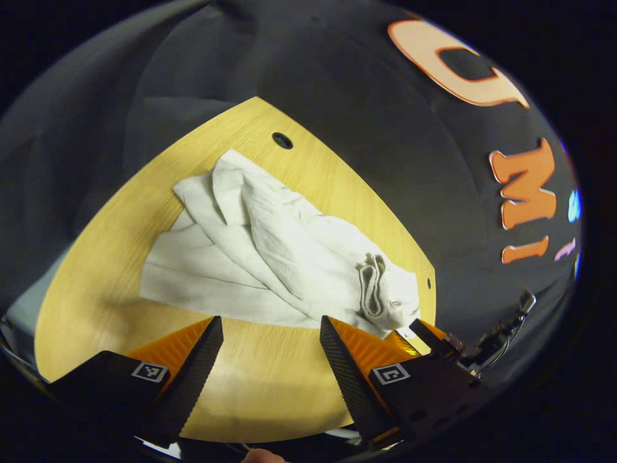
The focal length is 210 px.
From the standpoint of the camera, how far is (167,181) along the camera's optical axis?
203 mm

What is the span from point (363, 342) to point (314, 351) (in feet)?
0.621

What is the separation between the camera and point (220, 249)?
214 millimetres

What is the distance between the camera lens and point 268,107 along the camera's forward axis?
441 millimetres

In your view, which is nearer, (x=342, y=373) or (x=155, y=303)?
(x=342, y=373)

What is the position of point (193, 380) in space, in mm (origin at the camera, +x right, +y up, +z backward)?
(-51, -84, -63)

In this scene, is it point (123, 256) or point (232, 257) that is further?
point (232, 257)

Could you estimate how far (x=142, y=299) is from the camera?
0.467 ft

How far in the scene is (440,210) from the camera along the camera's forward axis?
57.5 centimetres

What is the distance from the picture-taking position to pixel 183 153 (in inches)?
9.15

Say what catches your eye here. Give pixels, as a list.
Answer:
- table (99, 302)
- trousers (272, 257)

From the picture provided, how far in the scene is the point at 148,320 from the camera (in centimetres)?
13.8

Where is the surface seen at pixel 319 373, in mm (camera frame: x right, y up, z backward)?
(29, -243, -242)

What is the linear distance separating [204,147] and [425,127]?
46.2 cm

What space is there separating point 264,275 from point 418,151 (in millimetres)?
481

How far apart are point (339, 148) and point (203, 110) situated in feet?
1.289

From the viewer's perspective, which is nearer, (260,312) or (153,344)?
(153,344)

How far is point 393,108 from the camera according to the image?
0.355m
